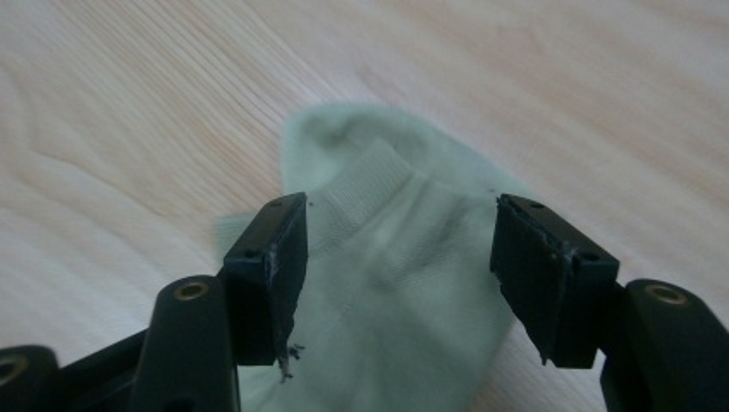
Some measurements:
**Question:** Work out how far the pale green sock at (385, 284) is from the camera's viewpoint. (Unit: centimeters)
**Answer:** 10.4 cm

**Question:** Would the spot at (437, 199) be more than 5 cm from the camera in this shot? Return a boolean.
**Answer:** True

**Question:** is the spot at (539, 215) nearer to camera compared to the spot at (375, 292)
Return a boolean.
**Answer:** True

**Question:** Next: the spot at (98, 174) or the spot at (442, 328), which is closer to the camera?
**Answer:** The spot at (442, 328)

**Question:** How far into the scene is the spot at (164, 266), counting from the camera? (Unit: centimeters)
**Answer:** 12.6 cm

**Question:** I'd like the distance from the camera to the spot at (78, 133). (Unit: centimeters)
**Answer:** 14.2 cm

